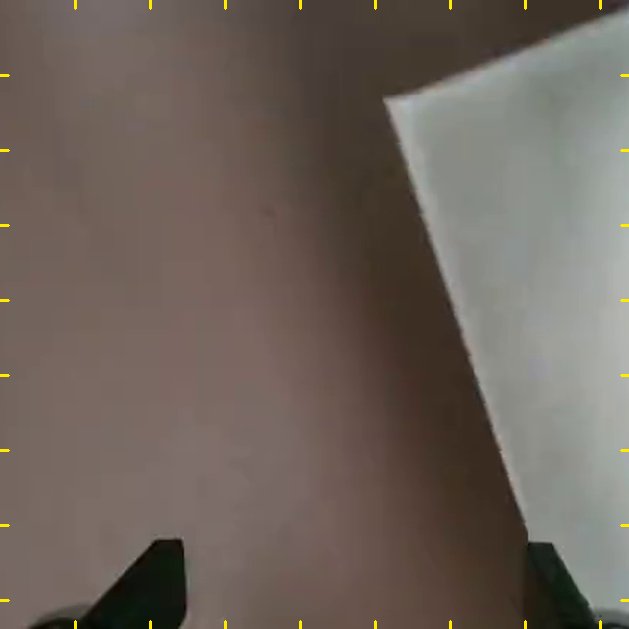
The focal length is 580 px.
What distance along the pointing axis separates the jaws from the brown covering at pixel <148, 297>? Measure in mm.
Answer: 259 millimeters
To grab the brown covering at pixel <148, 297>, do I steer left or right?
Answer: left
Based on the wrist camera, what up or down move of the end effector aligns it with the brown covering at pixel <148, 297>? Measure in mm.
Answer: 66 millimeters up
